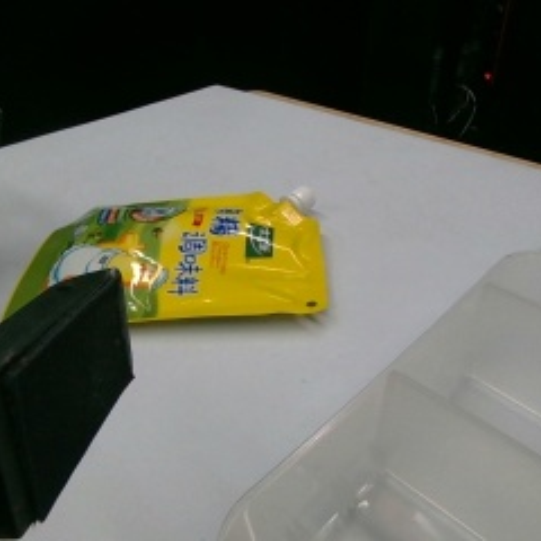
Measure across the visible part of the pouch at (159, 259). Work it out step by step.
True size ≈ 20.4 cm
Endpoints: (27, 266), (322, 251)
Size in the image = √((322 − 27)² + (266 − 251)²) = 295 px
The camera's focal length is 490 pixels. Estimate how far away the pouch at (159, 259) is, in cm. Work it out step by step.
Depth = focal length × true size / size in the image = 490 × 20.4 / 295 = 33.9 cm
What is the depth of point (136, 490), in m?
0.214
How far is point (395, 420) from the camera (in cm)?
19.3
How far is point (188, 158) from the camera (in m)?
0.504
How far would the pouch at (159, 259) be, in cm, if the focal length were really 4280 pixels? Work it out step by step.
Depth = focal length × true size / size in the image = 4280 × 20.4 / 295 = 296.0 cm
